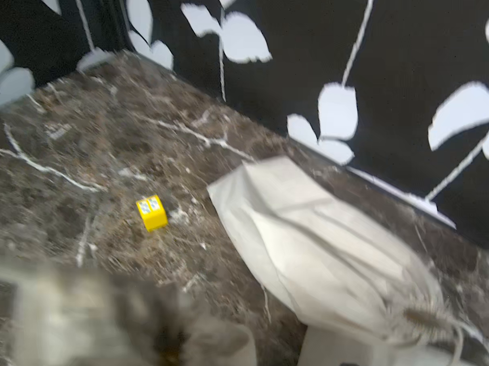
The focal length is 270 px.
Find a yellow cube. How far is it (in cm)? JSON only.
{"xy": [150, 205], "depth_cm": 36.4}
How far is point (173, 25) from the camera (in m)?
0.549
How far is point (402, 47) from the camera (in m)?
0.353
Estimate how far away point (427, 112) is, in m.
0.381
